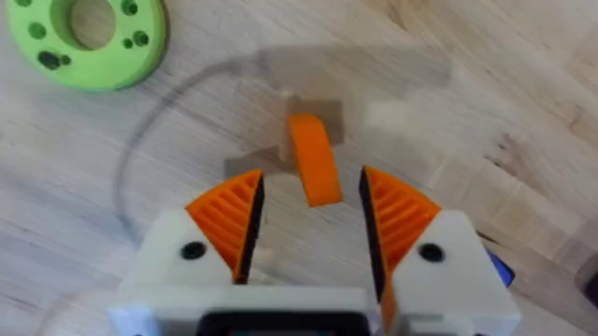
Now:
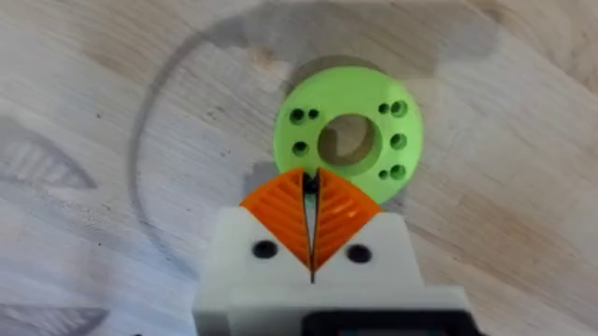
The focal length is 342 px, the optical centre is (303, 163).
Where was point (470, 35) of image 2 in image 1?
out of view
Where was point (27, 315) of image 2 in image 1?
out of view
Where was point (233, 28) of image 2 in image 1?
out of view
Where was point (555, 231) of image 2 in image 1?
[337, 122]
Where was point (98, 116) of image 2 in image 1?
out of view
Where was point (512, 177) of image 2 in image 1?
[284, 66]
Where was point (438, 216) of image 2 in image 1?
[220, 105]
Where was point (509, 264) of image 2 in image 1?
hidden
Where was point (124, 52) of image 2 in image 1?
out of view
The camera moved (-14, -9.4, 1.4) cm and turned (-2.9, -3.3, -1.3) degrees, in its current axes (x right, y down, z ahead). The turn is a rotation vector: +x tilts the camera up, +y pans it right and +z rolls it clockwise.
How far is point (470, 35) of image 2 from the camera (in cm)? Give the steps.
In image 1: out of view, so can't triangulate
Estimated depth ≈ 20.3 cm
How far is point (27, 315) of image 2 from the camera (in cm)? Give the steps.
In image 1: out of view, so can't triangulate
Estimated depth ≈ 24.4 cm
